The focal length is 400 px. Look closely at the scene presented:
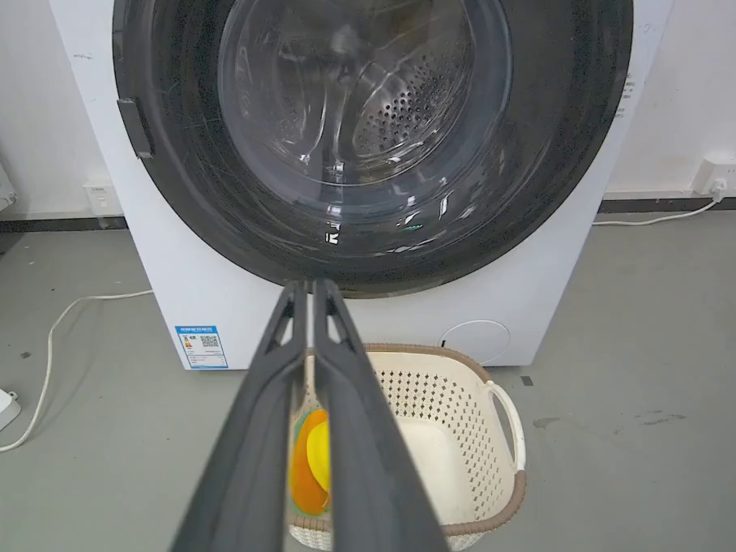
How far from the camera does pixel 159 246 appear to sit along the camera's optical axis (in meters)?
0.503

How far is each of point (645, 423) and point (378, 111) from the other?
636mm

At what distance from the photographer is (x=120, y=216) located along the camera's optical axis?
1.050 m

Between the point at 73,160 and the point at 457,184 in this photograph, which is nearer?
the point at 457,184

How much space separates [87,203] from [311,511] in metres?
1.053

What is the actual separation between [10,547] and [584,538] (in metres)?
0.766

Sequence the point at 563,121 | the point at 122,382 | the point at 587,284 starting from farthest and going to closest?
the point at 587,284, the point at 122,382, the point at 563,121

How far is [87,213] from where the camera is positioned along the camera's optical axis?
3.436ft

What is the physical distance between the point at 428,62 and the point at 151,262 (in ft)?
1.447

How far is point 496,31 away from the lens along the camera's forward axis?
1.324 ft

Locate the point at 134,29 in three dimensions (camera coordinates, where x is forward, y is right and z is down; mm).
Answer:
(326, -214, -227)

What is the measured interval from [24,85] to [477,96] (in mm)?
1056

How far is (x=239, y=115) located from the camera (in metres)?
0.432

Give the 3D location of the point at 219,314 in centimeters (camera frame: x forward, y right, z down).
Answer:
(58.7, -23.5, 6.2)

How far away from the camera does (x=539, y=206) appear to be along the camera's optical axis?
458 mm

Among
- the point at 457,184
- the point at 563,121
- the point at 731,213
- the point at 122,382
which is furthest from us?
the point at 731,213

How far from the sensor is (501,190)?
0.455 meters

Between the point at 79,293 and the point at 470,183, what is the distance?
926 mm

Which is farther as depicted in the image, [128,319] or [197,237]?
[128,319]

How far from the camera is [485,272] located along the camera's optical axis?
0.571m

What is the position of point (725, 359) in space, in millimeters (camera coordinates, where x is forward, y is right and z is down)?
(775, 646, 152)

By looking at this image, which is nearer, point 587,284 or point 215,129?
point 215,129

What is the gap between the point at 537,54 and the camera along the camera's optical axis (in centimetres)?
39.8
